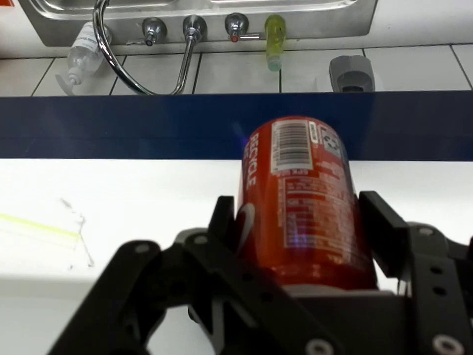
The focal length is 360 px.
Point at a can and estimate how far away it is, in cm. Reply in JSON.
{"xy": [301, 235], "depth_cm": 12.6}
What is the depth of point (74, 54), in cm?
81.8
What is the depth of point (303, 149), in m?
0.16
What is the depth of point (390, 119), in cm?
27.0
